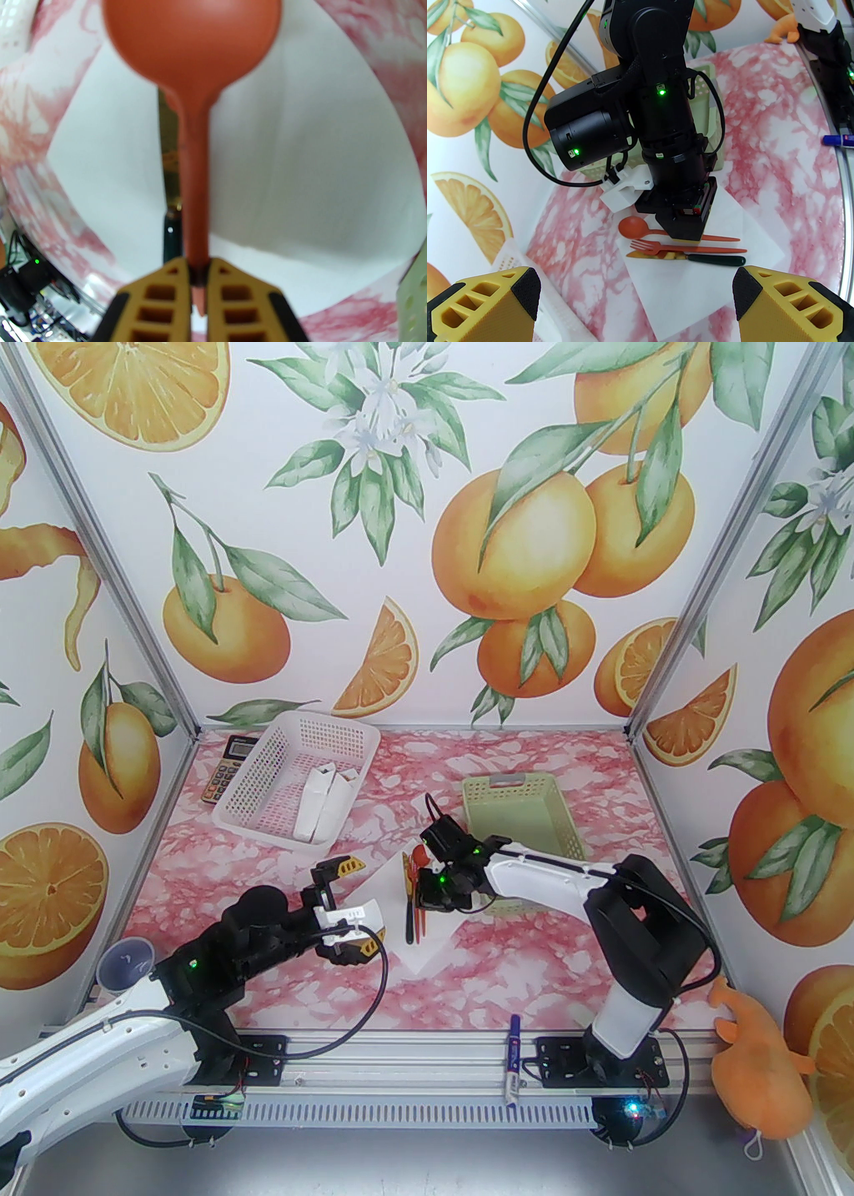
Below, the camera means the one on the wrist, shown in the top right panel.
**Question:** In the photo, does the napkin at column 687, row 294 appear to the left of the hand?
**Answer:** No.

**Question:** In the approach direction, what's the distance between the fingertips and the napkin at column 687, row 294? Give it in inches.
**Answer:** 3.7 in.

